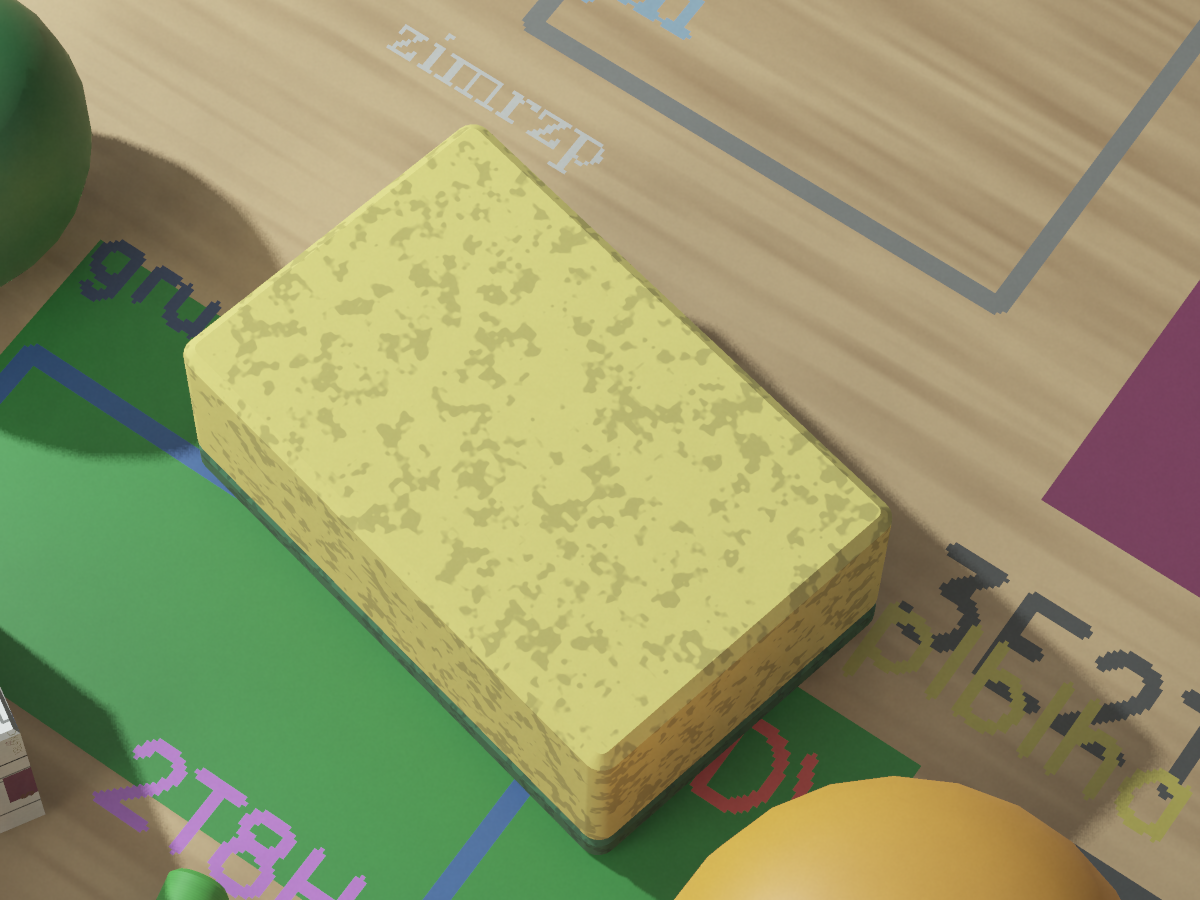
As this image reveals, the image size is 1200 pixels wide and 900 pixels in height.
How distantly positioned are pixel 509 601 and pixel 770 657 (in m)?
0.044

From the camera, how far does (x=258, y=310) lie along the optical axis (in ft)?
2.112

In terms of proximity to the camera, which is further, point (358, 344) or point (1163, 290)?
point (1163, 290)

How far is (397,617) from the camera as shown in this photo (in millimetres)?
642

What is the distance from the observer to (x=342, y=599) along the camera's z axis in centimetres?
66.1

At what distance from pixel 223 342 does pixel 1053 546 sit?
0.146 m

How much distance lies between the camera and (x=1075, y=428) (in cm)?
68.2

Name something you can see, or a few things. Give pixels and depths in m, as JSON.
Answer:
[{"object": "sponge", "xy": [537, 485], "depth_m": 0.631}]

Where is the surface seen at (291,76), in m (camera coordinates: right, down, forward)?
(-0.056, -0.067, 0.711)

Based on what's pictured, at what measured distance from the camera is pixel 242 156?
27.69 inches

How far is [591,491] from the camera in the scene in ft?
2.068

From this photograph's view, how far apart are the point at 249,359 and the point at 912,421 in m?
0.119

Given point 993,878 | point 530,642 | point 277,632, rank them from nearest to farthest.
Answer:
point 993,878 < point 530,642 < point 277,632

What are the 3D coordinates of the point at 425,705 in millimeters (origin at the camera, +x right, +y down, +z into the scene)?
(-29, 43, 657)

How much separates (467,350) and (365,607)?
0.047m

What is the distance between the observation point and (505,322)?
0.644m

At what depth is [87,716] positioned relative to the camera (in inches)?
25.80
